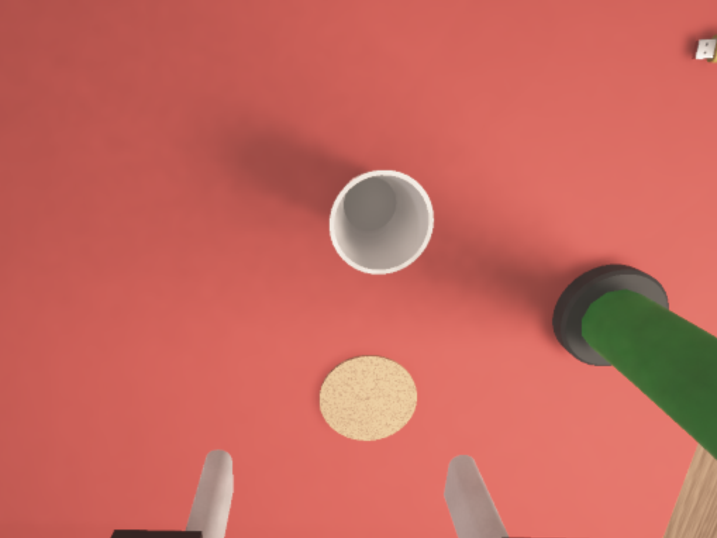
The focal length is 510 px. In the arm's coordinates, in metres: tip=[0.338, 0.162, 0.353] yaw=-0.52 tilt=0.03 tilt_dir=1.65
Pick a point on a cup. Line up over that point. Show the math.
Cup: at (381, 221)
Spot straight below the gripper: (323, 223)
Offset right in the image ≈ 0.048 m
Offset up in the image ≈ 0.003 m
Image right, in the arm's axes = (cos(yaw), sin(yaw)) = (cos(-0.52), sin(-0.52)) = (0.868, -0.497)
Image up, in the arm's axes = (-sin(yaw), cos(yaw)) = (0.497, 0.868)
Move = offset right · image right + offset up · image up = 0.048 · (0.868, -0.497) + 0.003 · (0.497, 0.868) = (0.043, -0.021) m
New position = tip + move = (0.338, 0.162) + (0.043, -0.021) = (0.381, 0.141) m
Distance to move = √(0.043² + (-0.021)²) = 0.048 m
Lined up already (within 0.02 m)? 0.048 ≥ 0.02, so no
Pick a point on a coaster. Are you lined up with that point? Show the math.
Coaster: at (368, 397)
Spot straight below the gripper: (323, 223)
Offset right in the image ≈ 0.050 m
Offset up in the image ≈ -0.165 m
Image right, in the arm's axes = (cos(yaw), sin(yaw)) = (cos(-0.52), sin(-0.52)) = (0.868, -0.497)
Image up, in the arm's axes = (-sin(yaw), cos(yaw)) = (0.497, 0.868)
Move = offset right · image right + offset up · image up = 0.050 · (0.868, -0.497) + (-0.165) · (0.497, 0.868) = (-0.039, -0.168) m
New position = tip + move = (0.338, 0.162) + (-0.039, -0.168) = (0.299, -0.006) m
Distance to move = √((-0.039)² + (-0.168)²) = 0.172 m
Lined up (within 0.02 m)? 0.172 ≥ 0.02, so no
